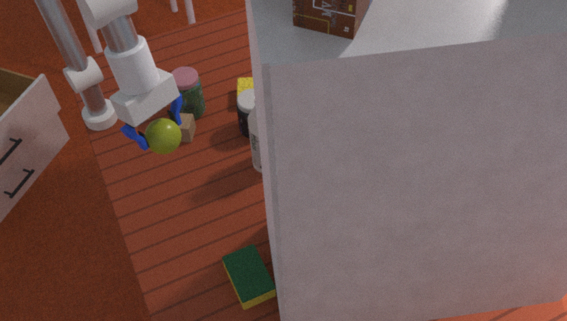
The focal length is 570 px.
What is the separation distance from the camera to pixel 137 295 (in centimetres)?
178.2

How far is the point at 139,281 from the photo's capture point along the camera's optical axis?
108.4cm

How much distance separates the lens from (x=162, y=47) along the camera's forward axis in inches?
58.99

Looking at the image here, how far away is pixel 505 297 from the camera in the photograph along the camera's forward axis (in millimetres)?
984

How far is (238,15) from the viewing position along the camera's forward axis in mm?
1572

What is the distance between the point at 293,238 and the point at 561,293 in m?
0.570

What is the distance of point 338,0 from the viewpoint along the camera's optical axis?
0.482m

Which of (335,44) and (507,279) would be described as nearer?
(335,44)

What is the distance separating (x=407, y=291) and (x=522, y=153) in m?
0.344

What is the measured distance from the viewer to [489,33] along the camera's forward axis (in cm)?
51.0

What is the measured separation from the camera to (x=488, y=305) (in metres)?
1.005

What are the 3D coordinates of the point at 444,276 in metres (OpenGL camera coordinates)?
(0.250, -0.180, -0.882)

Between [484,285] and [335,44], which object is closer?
[335,44]

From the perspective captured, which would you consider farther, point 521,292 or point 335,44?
point 521,292

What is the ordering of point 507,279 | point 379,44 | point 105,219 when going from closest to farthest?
point 379,44 → point 507,279 → point 105,219

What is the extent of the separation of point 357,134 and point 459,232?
284mm

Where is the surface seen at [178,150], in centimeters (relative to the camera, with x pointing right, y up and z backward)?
(-23.5, 2.2, -127.9)

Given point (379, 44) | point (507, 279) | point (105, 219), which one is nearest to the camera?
point (379, 44)

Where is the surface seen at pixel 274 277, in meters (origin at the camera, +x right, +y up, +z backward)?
(-0.017, -0.223, -1.080)

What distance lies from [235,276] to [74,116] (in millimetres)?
1482

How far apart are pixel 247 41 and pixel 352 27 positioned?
103.4 cm

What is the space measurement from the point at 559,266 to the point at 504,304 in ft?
0.458

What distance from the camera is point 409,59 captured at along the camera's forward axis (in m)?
0.509
